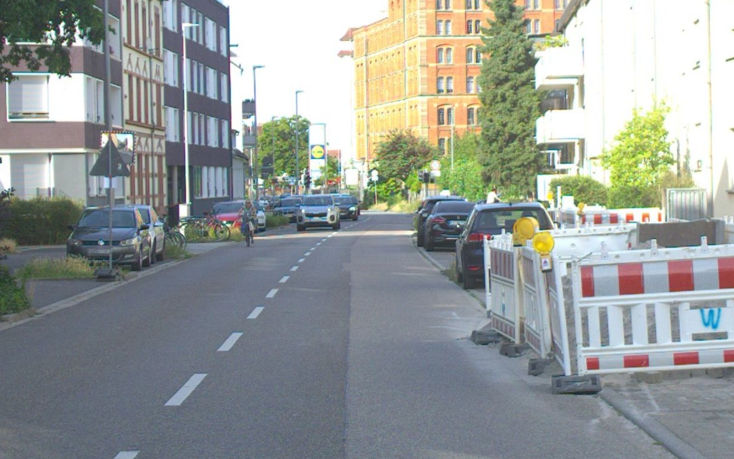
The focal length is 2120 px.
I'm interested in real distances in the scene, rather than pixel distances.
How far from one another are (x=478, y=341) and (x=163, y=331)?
402 centimetres

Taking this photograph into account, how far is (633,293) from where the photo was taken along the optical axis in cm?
1714

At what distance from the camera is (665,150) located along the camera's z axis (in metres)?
58.0

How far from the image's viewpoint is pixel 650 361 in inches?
676

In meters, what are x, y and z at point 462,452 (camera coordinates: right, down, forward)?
(0.59, 1.36, 13.02)

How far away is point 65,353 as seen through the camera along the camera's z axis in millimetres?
21854

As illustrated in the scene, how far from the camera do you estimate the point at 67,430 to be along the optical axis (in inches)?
572

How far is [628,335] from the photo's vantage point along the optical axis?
20.6m

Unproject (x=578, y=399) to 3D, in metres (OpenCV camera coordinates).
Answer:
(1.66, 1.32, 16.69)

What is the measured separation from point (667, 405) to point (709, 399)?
0.51 meters

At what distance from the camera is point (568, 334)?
1911cm

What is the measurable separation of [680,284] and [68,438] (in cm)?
554

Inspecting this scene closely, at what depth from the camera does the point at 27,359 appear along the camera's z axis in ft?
69.5

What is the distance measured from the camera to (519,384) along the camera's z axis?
17.8 meters

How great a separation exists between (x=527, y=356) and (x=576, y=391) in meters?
3.79

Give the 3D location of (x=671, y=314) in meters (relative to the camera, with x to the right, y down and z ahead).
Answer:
(2.88, 0.80, 20.15)

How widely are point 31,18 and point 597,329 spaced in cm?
4594
